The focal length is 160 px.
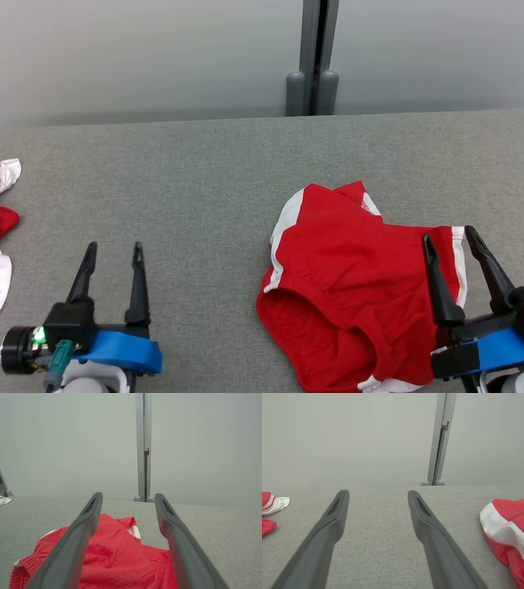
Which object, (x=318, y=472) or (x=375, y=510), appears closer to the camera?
(x=375, y=510)

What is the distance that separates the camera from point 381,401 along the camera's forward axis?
1.830 ft

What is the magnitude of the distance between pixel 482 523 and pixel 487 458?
55.8 centimetres

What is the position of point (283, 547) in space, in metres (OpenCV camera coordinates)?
(-0.175, 0.091, 0.236)

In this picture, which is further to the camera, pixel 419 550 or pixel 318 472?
pixel 318 472

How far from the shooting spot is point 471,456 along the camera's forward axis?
0.70 metres

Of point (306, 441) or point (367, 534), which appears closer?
point (367, 534)

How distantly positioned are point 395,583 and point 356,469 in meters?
0.56

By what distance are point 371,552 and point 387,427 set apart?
0.51 meters

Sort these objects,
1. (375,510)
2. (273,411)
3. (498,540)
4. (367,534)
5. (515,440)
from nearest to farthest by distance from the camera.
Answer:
(498,540)
(367,534)
(375,510)
(273,411)
(515,440)

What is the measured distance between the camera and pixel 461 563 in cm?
6.3

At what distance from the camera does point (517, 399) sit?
0.59m

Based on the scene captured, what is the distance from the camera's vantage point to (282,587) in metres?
0.05

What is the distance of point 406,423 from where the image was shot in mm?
606

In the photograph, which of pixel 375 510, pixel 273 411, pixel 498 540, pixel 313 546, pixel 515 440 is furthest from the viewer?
pixel 515 440

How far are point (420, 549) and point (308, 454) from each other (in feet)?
2.01

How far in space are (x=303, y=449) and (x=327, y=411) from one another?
0.635ft

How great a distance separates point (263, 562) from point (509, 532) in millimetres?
340

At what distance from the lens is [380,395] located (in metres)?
0.55

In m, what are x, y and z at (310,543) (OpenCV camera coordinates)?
(-0.035, 0.023, 0.064)

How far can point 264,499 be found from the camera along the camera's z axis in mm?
298

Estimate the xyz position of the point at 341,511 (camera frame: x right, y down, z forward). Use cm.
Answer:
(-2.9, 1.2, 8.5)

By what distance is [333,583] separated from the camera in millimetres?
191
